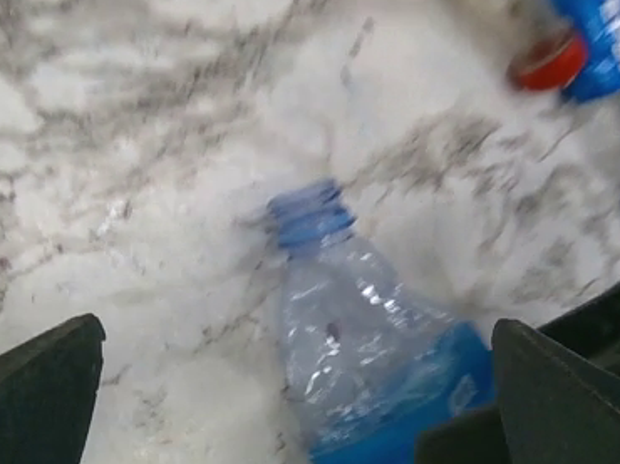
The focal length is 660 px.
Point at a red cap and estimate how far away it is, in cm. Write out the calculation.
Position in the image: (557, 59)
Edge pixels: (537, 44), (564, 86)
Size in the image = √((564 − 537)² + (86 − 44)²) = 50 px
Actual size ≈ 2.9 cm
Distance = focal length × actual size ÷ size in the image = 660 × 2.9 ÷ 50 = 38.3 cm
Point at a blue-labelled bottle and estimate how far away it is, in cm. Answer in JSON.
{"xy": [384, 364], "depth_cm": 27.1}
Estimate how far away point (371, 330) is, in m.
0.274
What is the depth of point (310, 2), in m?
0.312
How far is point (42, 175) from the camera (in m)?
0.227
